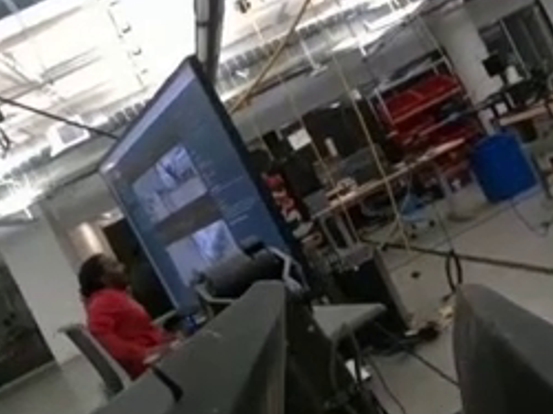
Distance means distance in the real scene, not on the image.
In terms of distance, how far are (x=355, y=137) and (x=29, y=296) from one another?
8.744 feet

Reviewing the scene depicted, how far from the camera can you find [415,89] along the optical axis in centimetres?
544.5

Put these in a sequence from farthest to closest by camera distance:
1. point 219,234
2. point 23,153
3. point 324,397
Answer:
point 23,153 → point 219,234 → point 324,397

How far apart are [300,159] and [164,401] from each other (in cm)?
530.8

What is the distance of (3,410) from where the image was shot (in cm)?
507.3

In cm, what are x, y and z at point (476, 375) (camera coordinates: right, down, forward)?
(2.6, 2.2, 9.3)

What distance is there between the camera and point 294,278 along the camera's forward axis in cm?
66.2

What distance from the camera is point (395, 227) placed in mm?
5595

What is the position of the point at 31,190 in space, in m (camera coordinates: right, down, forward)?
(-1.763, -0.123, 5.219)

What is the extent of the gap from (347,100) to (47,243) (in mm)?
2452

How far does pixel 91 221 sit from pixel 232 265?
481.5 cm

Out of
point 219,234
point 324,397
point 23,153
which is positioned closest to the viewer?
point 324,397

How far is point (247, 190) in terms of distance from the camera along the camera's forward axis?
3.886 feet

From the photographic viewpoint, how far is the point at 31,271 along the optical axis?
17.159 feet

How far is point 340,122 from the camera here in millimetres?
5425

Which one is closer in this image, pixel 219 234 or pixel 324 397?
pixel 324 397

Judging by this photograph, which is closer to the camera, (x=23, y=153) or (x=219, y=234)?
(x=219, y=234)

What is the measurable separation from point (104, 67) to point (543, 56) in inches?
130.17

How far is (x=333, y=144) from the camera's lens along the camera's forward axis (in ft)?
17.779

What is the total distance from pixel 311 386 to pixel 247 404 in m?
0.516

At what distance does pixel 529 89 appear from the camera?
5.393m

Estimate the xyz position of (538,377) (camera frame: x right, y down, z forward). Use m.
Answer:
(0.027, 0.018, 0.074)
